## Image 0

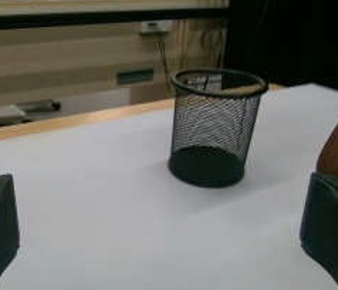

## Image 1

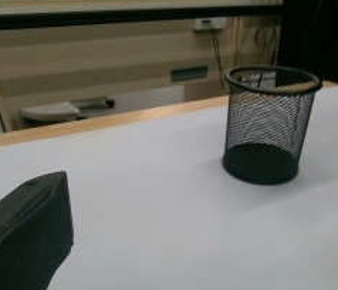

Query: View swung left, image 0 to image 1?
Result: yes
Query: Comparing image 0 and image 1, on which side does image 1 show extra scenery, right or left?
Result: left
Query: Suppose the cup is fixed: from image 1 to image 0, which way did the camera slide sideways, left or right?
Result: right
